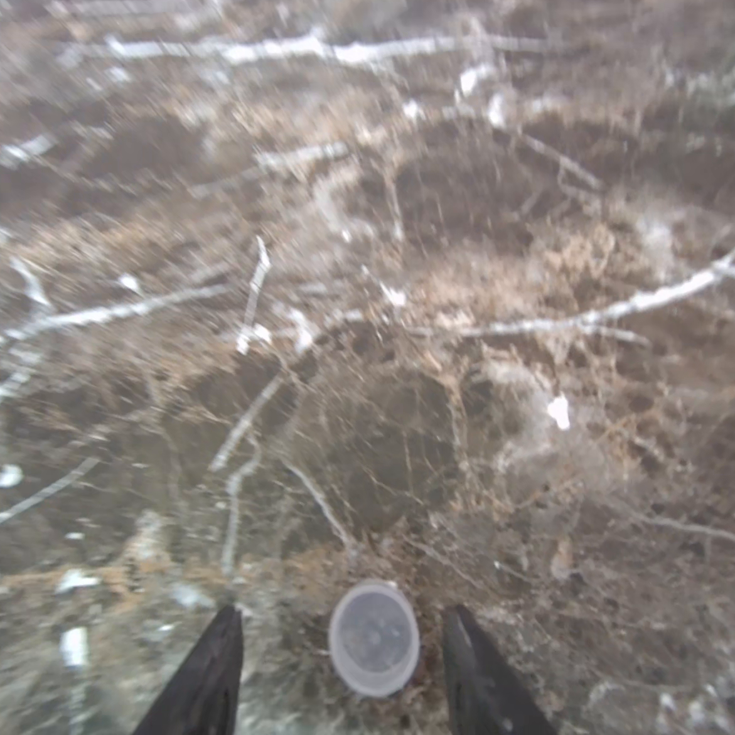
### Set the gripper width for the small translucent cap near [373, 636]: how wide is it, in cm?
around 3 cm

